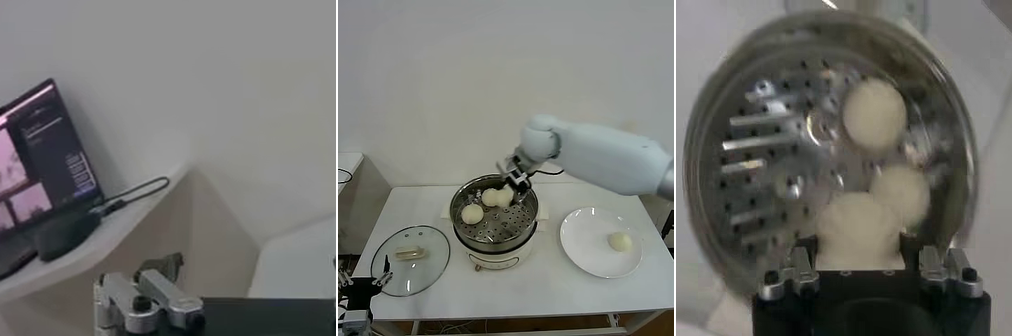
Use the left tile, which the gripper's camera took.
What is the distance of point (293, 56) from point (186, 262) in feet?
1.495

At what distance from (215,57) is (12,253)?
1.487 feet

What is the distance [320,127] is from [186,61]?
10.17 inches

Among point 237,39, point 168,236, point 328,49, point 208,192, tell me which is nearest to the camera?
point 328,49

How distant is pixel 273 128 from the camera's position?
0.660 m

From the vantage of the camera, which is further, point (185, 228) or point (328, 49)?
point (185, 228)

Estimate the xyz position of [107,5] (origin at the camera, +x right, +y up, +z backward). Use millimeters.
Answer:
(-102, 283, -705)

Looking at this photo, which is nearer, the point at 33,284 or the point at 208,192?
the point at 33,284

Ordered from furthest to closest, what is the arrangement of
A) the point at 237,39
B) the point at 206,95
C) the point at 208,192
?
the point at 208,192 > the point at 206,95 > the point at 237,39

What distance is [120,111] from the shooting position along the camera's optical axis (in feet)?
2.488

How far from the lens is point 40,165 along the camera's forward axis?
0.823m

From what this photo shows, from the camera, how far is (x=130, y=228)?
20.83 inches

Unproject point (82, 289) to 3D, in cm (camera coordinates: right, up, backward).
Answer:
(-18.4, -26.8, -91.2)

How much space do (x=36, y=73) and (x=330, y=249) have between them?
2.053ft

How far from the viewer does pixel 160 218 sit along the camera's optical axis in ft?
2.608

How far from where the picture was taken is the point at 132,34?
0.704 meters

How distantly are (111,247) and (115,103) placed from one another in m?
0.345

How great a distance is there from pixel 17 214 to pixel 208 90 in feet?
1.565

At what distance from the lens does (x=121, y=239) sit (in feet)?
1.660

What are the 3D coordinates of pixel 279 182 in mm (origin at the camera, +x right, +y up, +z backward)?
(203, -27, -685)

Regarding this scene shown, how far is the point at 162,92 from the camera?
716 millimetres

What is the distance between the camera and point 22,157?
2.743ft

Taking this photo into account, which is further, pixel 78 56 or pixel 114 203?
pixel 78 56
